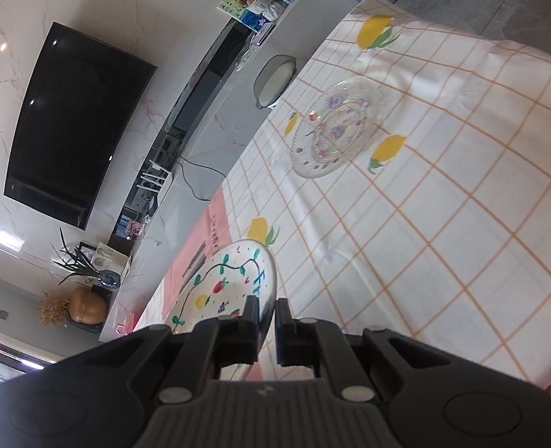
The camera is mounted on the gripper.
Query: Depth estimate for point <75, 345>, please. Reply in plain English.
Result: Looking through the camera, point <75, 345> is about 2168 mm away.
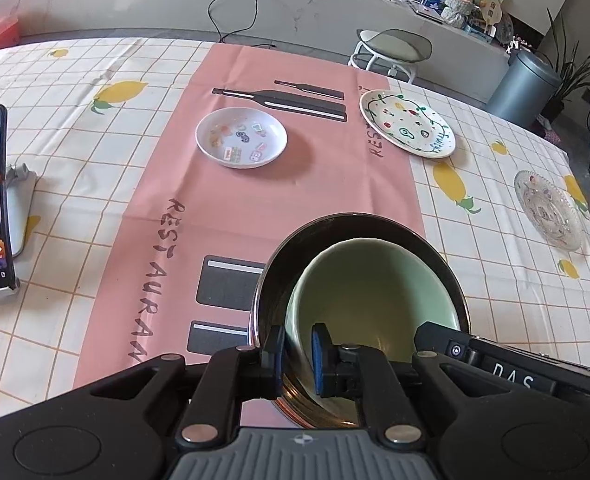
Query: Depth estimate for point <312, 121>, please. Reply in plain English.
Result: Looking through the camera, point <312, 121> is about 397 mm away.
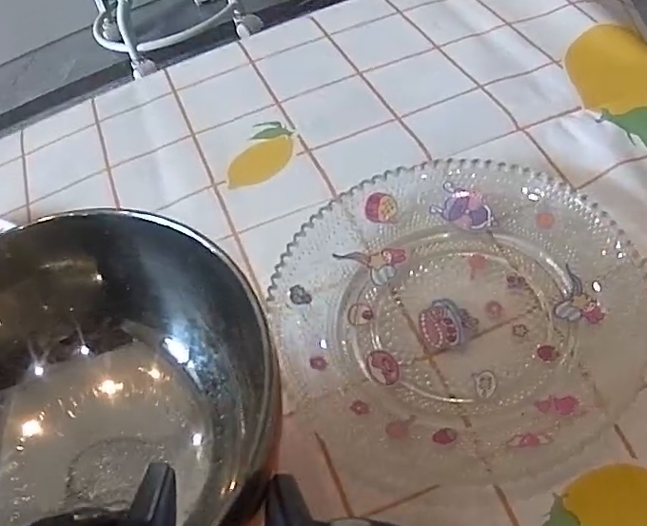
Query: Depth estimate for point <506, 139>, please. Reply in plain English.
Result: Looking through the camera, point <506, 139> is about 326 mm away.
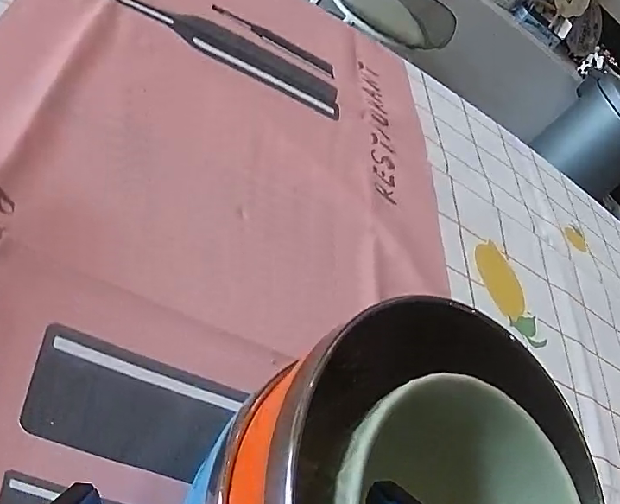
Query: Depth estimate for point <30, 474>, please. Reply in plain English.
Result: Looking through the camera, point <30, 474> is about 173 mm away.
